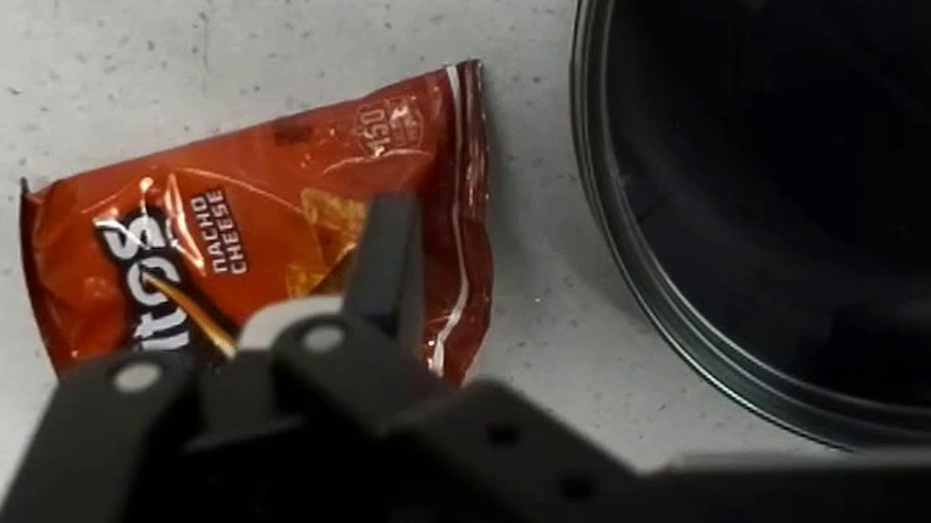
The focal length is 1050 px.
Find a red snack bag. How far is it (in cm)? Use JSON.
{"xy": [192, 235], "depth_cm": 31.0}
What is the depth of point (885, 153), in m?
0.346
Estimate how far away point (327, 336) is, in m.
0.114
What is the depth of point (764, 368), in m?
0.316
